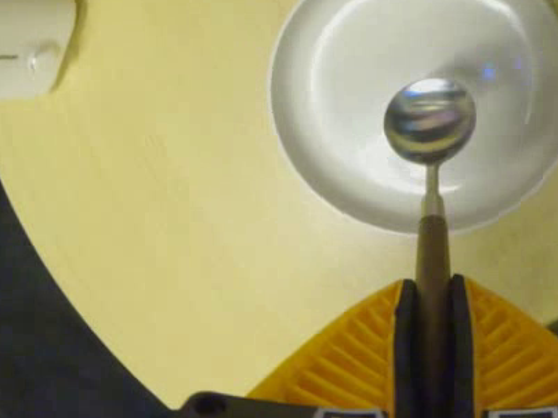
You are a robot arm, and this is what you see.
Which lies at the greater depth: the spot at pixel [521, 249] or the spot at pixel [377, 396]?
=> the spot at pixel [521, 249]
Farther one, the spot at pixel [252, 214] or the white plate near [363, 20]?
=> the spot at pixel [252, 214]
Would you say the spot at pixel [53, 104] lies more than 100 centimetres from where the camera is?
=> no
